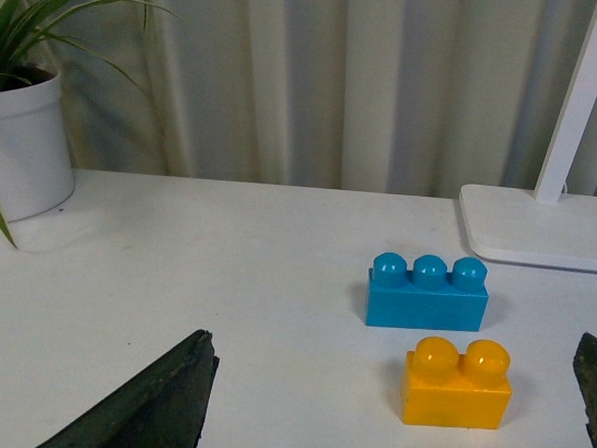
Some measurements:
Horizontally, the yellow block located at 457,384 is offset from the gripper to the right.
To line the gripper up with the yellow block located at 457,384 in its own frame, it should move 0.059 meters right and 0.136 meters down.
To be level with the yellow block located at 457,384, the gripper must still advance 0.123 meters.
